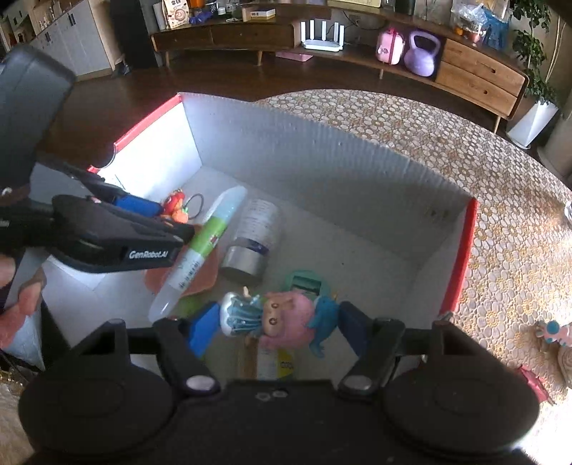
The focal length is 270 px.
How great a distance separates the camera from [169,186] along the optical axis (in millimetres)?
280

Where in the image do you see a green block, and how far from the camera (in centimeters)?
(307, 283), 21.2 centimeters

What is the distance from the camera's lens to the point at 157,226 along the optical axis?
151mm

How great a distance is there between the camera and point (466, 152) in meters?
0.321

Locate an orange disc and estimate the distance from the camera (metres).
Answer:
[200, 279], 0.216 metres

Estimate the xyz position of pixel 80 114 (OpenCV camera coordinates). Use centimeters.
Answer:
(-162.7, -105.8, 151.1)

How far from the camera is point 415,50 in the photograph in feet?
3.283

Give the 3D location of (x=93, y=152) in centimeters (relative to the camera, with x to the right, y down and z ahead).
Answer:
(-108.3, -53.5, 119.8)

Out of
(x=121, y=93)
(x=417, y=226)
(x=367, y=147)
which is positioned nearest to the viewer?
(x=367, y=147)

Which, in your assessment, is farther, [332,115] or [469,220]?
[332,115]

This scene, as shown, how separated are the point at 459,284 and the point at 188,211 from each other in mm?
263

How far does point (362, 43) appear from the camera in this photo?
4.259 feet

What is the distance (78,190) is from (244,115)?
149 millimetres

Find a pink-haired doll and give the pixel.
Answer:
[282,322]

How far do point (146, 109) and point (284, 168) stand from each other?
62.84 inches

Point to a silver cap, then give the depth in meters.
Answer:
[244,261], 0.207 meters

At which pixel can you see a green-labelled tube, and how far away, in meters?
[207,243], 0.211 meters

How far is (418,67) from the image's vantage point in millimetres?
1054

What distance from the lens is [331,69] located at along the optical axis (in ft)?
4.643

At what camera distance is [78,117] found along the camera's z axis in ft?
4.905

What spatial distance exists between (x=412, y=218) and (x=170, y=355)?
191mm

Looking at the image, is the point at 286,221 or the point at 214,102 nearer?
the point at 214,102

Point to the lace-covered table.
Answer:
(501, 215)
